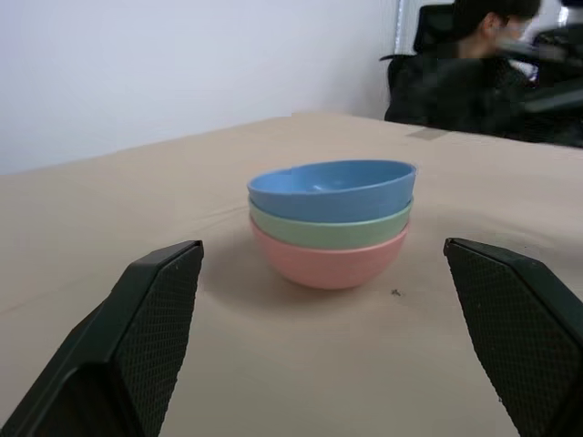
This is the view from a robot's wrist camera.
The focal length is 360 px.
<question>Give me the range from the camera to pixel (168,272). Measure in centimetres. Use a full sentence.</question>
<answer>From the lens, pixel (168,272) is about 7.8 centimetres away.</answer>
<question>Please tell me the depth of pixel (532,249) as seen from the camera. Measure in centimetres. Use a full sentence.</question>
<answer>Pixel (532,249) sits 35.0 centimetres from the camera.</answer>
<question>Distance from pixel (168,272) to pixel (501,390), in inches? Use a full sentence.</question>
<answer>The straight-line distance between pixel (501,390) and pixel (168,272) is 3.0 inches.</answer>
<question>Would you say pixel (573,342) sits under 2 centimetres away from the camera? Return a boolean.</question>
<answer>false</answer>
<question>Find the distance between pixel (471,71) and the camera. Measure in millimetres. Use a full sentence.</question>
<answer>Measured from the camera, pixel (471,71) is 929 millimetres away.</answer>
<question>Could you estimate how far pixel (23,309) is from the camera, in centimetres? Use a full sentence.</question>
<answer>The distance from the camera to pixel (23,309) is 28.8 centimetres.</answer>
